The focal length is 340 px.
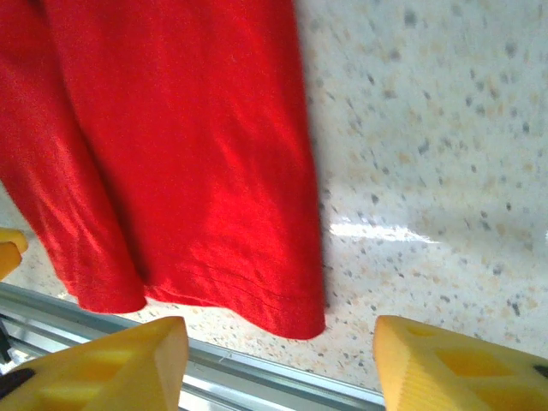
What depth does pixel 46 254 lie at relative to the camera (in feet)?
0.82

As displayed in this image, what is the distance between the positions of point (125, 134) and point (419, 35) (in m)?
0.12

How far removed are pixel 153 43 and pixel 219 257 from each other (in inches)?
3.74

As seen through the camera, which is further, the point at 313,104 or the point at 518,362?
the point at 313,104

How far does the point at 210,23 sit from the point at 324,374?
162 mm

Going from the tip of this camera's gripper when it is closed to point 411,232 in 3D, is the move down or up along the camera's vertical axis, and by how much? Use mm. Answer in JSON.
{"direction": "up", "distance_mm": 26}

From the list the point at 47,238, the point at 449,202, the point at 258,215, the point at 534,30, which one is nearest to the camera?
the point at 534,30

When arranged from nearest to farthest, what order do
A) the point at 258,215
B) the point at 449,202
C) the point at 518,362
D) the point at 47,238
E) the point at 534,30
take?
the point at 518,362
the point at 534,30
the point at 449,202
the point at 258,215
the point at 47,238

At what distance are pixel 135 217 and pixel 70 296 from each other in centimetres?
14.1

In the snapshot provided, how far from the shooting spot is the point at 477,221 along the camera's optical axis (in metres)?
0.11

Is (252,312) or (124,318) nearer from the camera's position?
(252,312)

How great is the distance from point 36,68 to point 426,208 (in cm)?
17.9

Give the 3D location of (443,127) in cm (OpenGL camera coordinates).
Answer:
(5.1, 2.5, -10.2)

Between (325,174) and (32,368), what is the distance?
0.10 meters

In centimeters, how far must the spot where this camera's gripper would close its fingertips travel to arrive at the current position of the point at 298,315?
4.7

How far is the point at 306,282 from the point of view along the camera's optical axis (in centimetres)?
13.4

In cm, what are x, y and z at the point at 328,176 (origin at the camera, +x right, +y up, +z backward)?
(2.0, 1.2, -12.5)

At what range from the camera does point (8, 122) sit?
0.607 ft

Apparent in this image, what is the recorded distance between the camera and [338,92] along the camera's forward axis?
0.11m

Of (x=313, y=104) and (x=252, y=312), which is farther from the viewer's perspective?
(x=252, y=312)

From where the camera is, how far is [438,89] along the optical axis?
0.10m

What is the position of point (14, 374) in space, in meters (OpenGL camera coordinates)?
(-0.050, -0.032, -0.063)

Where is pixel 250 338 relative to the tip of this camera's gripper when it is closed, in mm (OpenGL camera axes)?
(-15, -35, -85)

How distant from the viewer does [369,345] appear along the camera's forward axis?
14.6 centimetres

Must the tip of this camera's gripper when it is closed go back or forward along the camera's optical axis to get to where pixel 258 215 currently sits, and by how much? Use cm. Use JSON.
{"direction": "forward", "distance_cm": 4.4}

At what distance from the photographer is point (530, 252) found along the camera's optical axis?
0.10 meters

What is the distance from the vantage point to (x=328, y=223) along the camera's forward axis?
13.2 centimetres
